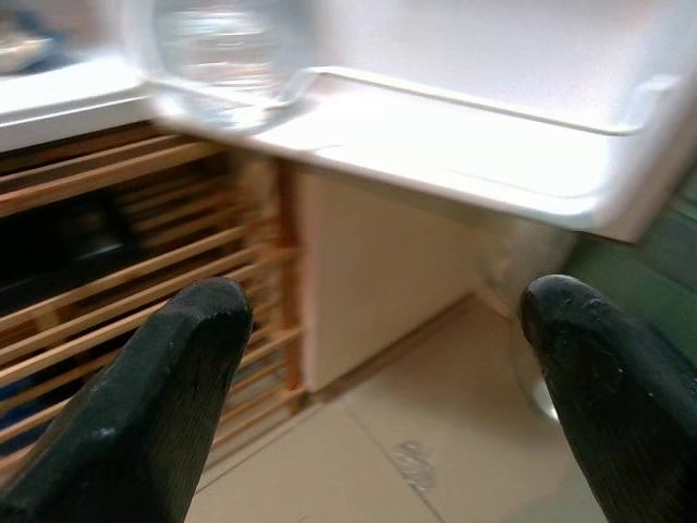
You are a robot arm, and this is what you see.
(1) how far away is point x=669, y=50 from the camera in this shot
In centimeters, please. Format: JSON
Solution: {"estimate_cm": 21.9}
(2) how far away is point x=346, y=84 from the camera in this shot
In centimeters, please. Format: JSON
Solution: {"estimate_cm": 28.8}
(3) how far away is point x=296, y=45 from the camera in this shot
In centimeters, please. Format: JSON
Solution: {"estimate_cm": 25.6}
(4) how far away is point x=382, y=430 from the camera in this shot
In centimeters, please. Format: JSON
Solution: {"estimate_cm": 88.7}
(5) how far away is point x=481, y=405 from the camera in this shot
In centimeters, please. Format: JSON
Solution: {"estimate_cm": 92.4}
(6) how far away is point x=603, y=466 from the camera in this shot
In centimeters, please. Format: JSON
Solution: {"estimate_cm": 7.4}
